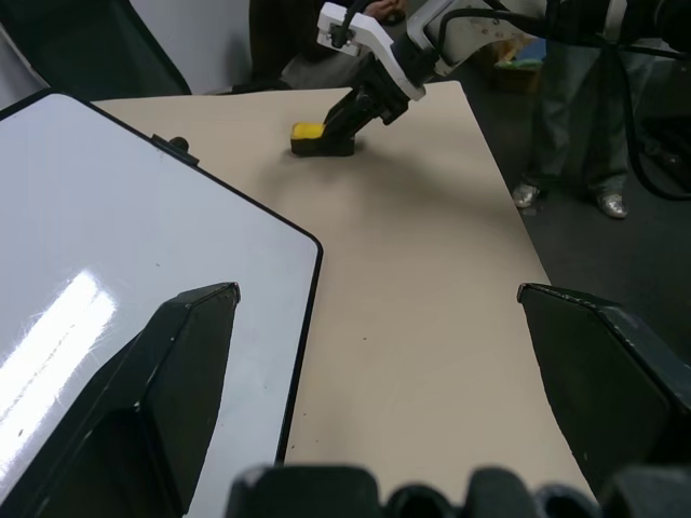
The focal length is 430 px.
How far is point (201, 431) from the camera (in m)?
0.077
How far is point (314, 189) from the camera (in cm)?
39.9
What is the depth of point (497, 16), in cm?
31.8
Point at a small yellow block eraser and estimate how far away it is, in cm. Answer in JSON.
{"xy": [303, 130], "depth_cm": 45.7}
